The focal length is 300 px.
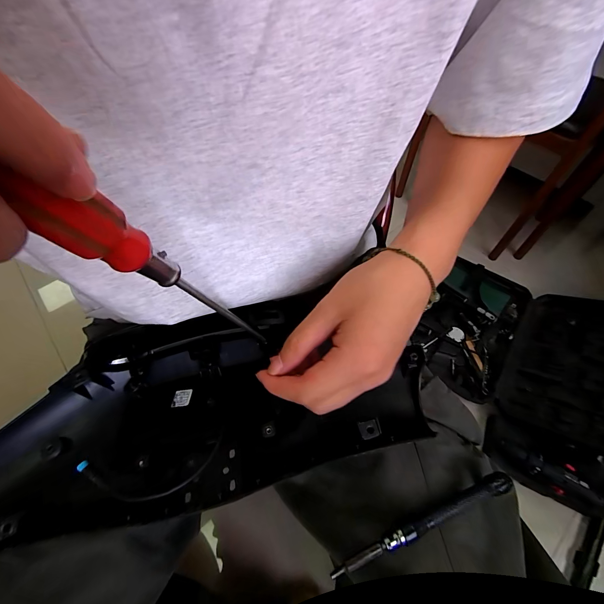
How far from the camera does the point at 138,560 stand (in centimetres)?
24.3

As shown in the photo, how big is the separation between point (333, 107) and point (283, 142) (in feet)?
0.114

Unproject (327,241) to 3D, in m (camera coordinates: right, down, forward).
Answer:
(0.020, -0.049, 0.240)

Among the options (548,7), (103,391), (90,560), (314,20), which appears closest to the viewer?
(314,20)

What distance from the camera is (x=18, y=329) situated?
1.794 m

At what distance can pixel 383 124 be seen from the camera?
0.177 meters

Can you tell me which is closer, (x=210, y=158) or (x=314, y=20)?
(x=314, y=20)

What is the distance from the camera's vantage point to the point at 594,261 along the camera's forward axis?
1080 millimetres

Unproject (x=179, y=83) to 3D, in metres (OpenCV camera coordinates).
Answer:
(-0.063, -0.112, 0.152)

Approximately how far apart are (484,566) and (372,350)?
0.175 m

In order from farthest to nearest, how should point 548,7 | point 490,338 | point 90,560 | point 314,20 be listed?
point 490,338 > point 90,560 > point 548,7 > point 314,20

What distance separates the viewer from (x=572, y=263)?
43.45 inches

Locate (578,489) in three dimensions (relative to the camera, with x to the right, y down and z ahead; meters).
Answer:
(0.531, 0.360, 0.569)

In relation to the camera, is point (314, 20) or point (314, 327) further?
point (314, 327)

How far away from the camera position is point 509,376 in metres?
0.753

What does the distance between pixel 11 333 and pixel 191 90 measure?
230.5 centimetres

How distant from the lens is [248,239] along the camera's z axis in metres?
0.229

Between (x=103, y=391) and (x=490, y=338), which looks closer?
(x=103, y=391)

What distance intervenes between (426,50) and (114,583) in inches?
16.13

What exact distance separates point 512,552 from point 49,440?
0.382m

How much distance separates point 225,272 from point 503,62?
0.234m

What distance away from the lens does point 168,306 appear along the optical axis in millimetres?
225

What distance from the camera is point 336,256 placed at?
25.0 cm
